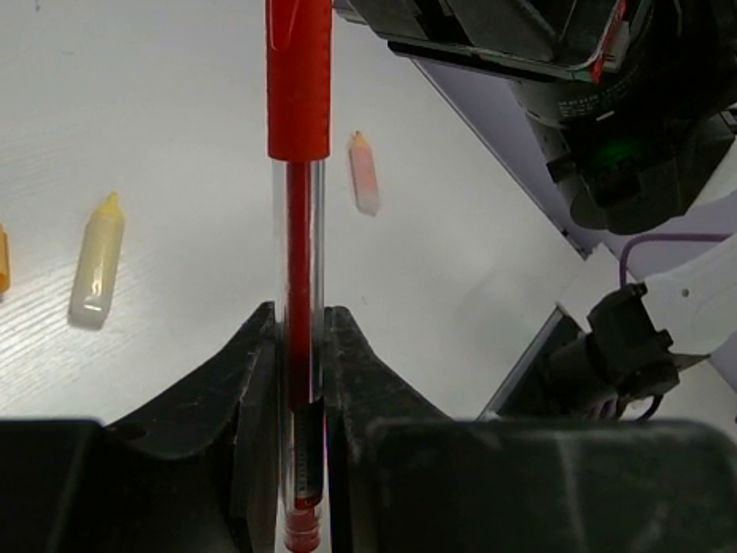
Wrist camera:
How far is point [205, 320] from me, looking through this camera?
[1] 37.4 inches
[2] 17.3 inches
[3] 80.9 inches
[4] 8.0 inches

2

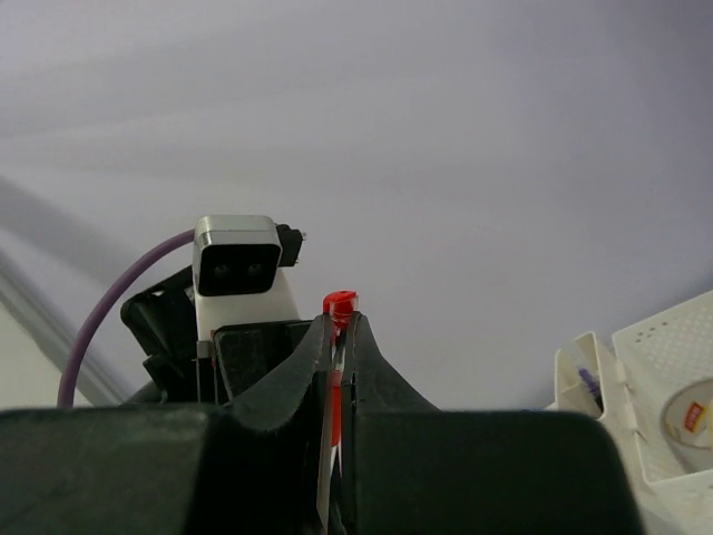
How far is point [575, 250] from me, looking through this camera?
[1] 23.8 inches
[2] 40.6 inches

1

